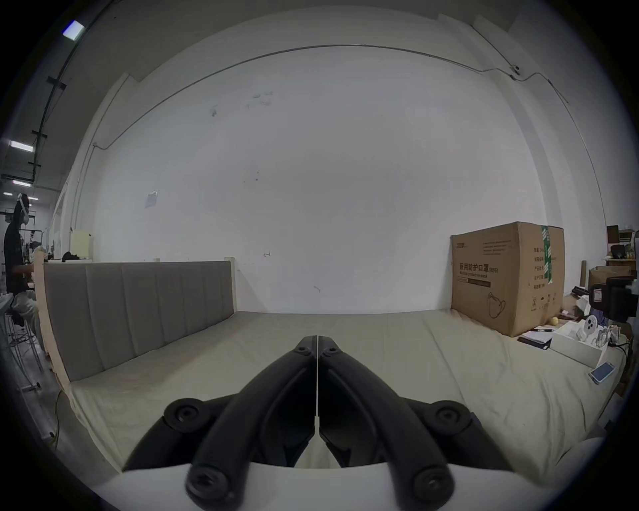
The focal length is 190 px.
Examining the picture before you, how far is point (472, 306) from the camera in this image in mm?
831

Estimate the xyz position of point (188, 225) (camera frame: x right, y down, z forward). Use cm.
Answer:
(-109.5, -26.0, 132.0)

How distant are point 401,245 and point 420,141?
32.38 inches

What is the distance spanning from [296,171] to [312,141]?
0.271 metres

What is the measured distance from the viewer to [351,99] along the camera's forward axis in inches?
46.56

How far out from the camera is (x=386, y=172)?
1152mm

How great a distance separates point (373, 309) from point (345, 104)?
61.68 inches

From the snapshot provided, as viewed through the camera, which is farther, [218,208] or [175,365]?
[218,208]

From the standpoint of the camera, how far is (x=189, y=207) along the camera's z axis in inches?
52.10

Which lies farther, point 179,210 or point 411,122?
point 179,210

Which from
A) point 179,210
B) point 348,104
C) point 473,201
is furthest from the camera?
point 179,210

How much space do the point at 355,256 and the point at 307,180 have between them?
1.956ft

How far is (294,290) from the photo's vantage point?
3.972 feet

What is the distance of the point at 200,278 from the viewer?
34.17 inches

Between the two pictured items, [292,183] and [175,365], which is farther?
[292,183]

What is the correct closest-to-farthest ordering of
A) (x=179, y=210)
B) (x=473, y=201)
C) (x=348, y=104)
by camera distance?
(x=473, y=201)
(x=348, y=104)
(x=179, y=210)

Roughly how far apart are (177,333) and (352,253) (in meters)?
1.066

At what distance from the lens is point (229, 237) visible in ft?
4.170

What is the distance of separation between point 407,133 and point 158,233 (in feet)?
7.597

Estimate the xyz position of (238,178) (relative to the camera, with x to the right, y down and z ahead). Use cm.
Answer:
(-61.4, -59.0, 127.2)

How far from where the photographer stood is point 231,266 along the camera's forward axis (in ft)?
3.976

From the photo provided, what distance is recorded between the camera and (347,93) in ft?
3.895

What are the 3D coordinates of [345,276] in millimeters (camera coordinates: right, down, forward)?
(164, 130, 1175)
